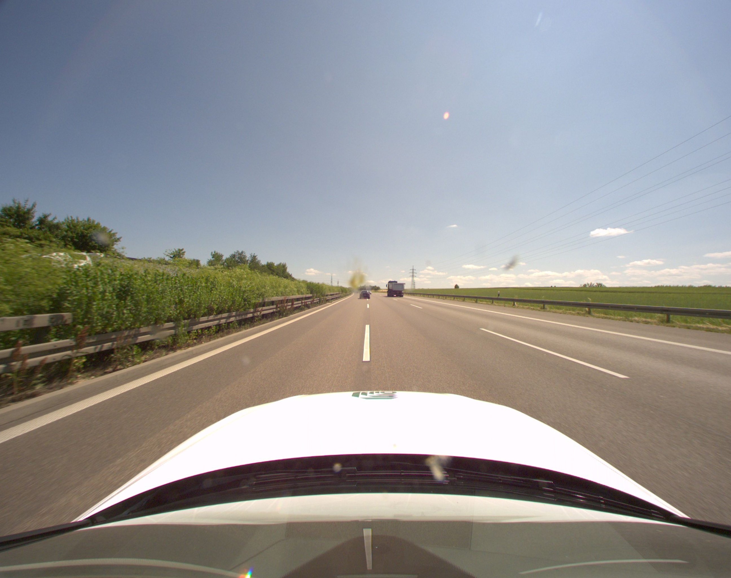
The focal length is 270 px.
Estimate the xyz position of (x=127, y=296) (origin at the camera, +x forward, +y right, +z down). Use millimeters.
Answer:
(5742, -5115, 192)

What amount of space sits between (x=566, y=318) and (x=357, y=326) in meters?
10.9

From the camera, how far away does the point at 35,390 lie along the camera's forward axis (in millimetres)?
3924

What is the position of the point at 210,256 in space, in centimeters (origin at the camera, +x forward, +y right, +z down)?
(6117, -3575, -693)

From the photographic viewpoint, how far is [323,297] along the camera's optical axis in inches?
1101

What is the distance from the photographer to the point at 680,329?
10066 mm

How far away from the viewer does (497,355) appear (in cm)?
630

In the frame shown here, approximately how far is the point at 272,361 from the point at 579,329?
425 inches

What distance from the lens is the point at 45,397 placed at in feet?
12.3

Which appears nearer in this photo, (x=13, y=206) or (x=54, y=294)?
(x=54, y=294)

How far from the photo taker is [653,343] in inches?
298

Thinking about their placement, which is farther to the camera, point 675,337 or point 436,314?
point 436,314

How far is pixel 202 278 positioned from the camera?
9.15 meters

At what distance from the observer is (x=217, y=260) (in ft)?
201

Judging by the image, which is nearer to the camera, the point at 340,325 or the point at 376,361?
the point at 376,361

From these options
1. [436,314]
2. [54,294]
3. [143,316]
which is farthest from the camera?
[436,314]

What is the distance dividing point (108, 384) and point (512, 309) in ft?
71.3

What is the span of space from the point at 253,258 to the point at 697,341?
80.1m

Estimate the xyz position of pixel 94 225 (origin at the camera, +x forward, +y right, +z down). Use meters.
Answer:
(31.08, -31.36, -6.98)

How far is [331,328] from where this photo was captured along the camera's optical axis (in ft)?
37.2

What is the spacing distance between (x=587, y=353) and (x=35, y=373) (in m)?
10.7

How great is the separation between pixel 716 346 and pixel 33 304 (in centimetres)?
1472

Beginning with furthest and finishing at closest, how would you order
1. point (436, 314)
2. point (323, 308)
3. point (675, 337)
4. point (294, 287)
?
point (323, 308), point (294, 287), point (436, 314), point (675, 337)
